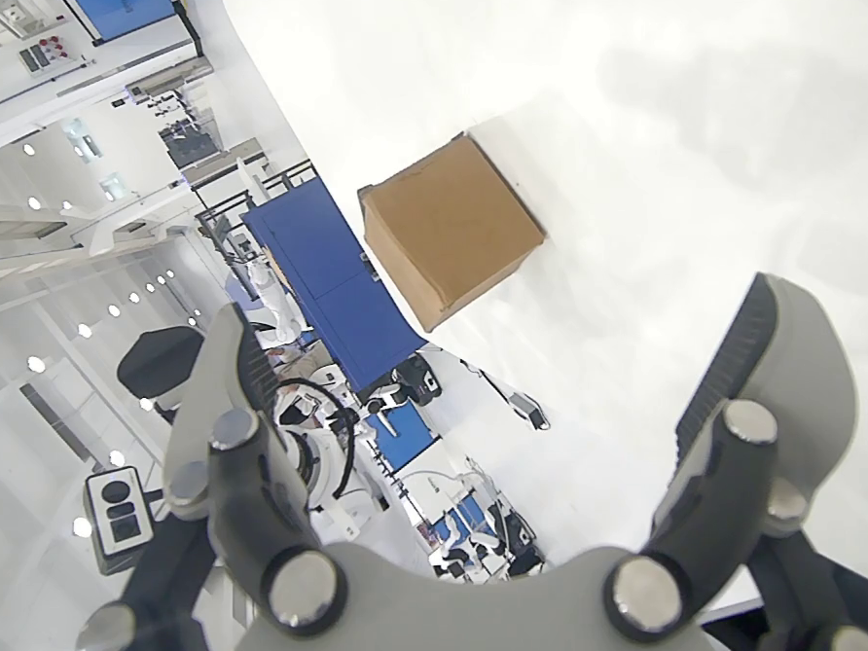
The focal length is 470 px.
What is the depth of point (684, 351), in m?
0.243
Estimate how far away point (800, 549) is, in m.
0.074
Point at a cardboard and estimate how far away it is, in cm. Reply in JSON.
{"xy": [448, 227], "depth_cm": 28.0}
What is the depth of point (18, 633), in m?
2.959
